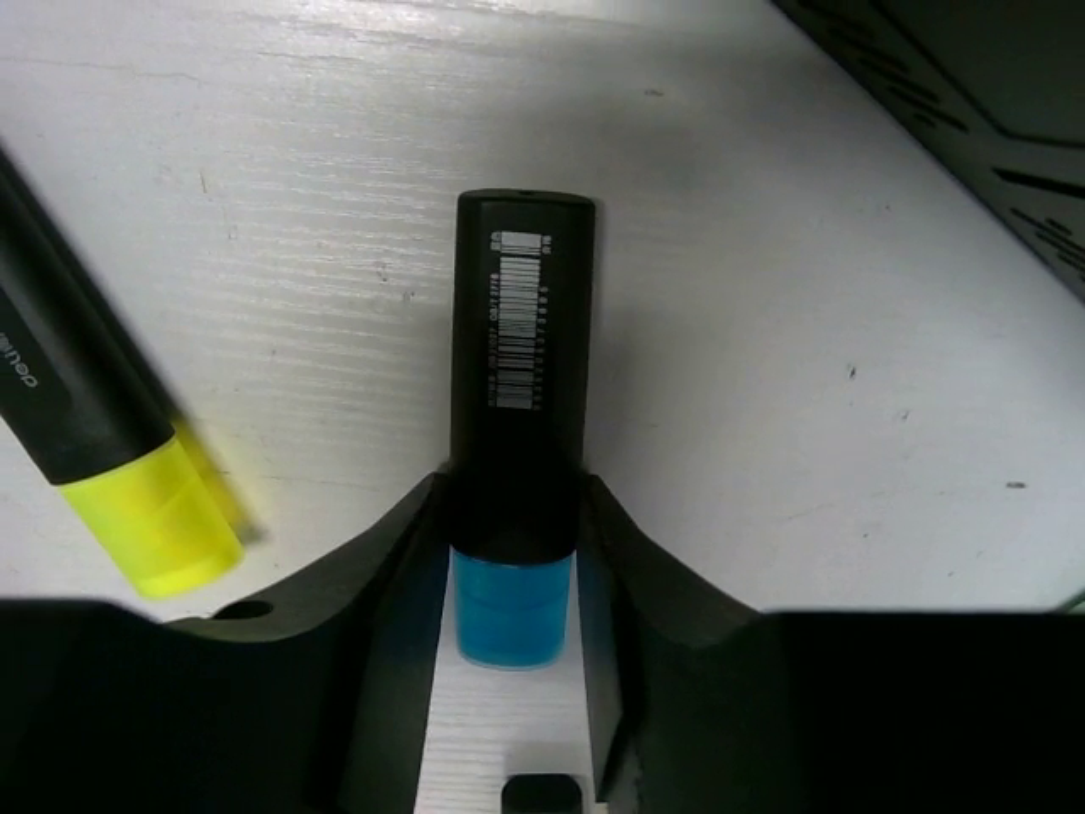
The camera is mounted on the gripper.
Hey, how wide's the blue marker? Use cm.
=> Around 2.5cm across.
